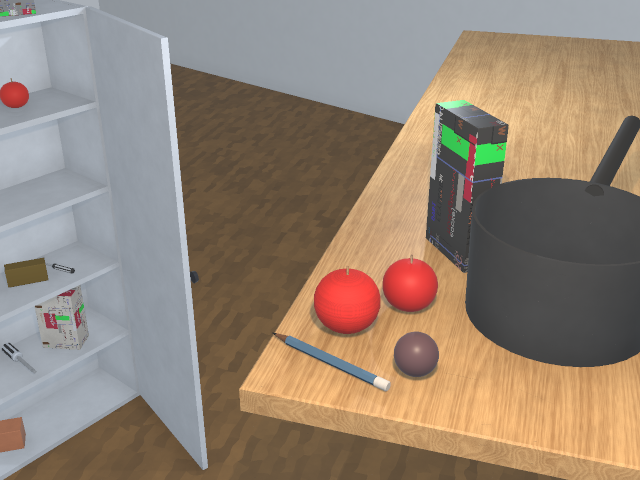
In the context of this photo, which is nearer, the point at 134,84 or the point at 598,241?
the point at 598,241

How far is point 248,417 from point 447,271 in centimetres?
126.0

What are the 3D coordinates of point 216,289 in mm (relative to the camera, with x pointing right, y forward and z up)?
(-354, 2609, -169)

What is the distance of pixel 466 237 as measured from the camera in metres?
0.878

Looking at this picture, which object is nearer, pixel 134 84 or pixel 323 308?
pixel 323 308

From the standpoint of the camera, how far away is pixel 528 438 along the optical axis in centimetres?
65.4

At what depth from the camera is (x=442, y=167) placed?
2.964 ft

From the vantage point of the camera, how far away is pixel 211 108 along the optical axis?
4.332m

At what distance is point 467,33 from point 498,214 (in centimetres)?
124.7

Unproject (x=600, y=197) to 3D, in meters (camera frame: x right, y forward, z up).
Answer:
(0.312, 0.848, 0.047)

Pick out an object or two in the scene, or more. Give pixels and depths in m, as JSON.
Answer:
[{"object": "pot", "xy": [553, 291], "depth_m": 0.708}, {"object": "pencil", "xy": [335, 362], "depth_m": 0.735}]

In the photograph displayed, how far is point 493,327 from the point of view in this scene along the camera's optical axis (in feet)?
2.528

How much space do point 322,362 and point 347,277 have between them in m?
0.088

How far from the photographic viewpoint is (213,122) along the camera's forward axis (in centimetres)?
412.1

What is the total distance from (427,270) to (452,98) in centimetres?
77.0

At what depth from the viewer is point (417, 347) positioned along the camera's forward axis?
0.705 meters

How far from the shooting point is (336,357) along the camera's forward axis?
740mm
